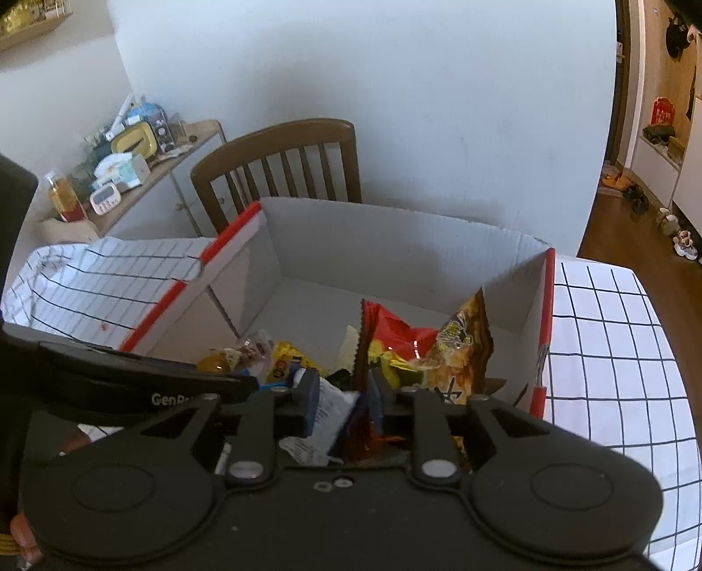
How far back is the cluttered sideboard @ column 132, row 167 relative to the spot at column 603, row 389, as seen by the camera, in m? Roughly 0.433 m.
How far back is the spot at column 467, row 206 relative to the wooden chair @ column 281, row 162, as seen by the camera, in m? Roughly 0.168 m.
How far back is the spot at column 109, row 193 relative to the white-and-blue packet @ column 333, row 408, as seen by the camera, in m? Roughly 0.433 m.
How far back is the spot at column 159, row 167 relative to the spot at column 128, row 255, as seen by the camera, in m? Roughly 0.260 m.
